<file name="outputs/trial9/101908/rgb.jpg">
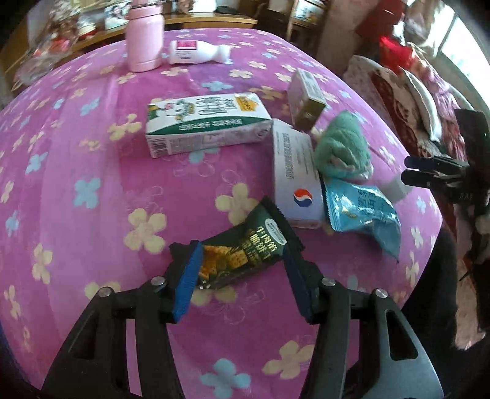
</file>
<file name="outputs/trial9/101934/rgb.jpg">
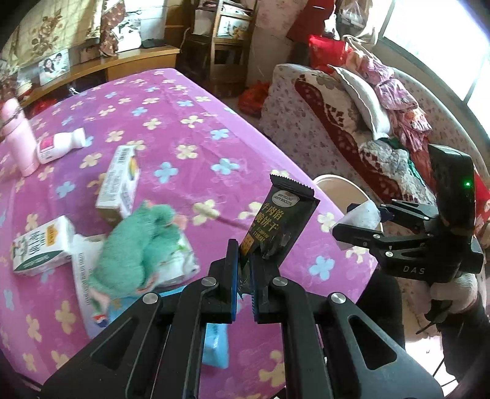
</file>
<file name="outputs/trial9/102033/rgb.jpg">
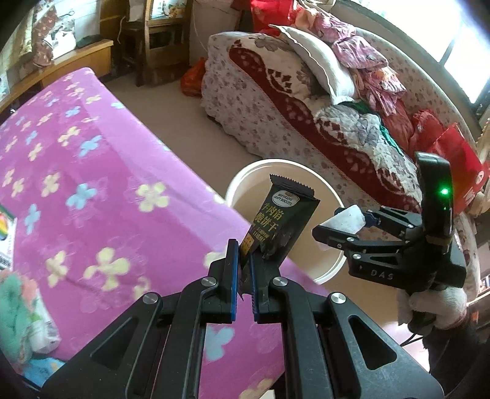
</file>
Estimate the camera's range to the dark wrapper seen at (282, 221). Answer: Roughly 10.7 cm from the viewpoint.
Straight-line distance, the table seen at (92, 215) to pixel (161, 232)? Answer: Around 8.8 cm, point to point.
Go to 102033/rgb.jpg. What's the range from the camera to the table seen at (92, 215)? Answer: The table seen at (92, 215) sits about 16.0 cm away.
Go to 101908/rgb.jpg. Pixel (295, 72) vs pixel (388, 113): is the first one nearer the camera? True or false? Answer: True.
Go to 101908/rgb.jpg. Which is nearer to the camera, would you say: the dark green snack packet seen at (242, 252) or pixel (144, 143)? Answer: The dark green snack packet seen at (242, 252) is the nearer one.
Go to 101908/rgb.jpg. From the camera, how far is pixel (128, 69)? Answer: 24.8 cm, roughly.
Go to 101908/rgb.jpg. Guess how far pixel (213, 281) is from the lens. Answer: Its depth is about 12.0 cm.
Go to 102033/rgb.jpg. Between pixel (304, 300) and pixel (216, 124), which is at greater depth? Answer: Pixel (216, 124) is the more distant one.
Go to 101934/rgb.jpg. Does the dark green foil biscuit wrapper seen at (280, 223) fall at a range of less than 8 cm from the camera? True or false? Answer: False.
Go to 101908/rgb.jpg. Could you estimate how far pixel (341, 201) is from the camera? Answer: The depth is 16.0 cm.
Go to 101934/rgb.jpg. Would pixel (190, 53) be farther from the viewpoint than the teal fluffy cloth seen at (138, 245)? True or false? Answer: True.
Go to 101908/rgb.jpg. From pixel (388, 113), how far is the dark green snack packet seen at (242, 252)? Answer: I'd say 99.4 cm.
